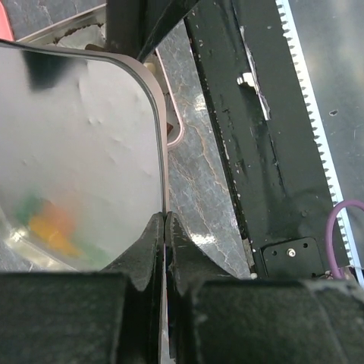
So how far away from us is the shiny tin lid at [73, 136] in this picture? It's roughly 15.3 centimetres from the lens.
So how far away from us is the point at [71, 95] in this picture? It's roughly 13.6 centimetres from the lens.
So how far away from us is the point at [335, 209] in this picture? It's roughly 31.5 centimetres from the lens.
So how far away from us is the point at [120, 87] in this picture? It's roughly 11.8 centimetres from the lens.
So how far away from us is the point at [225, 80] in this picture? It's roughly 39.1 centimetres from the lens.
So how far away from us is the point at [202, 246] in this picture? It's roughly 40.1 centimetres from the lens.
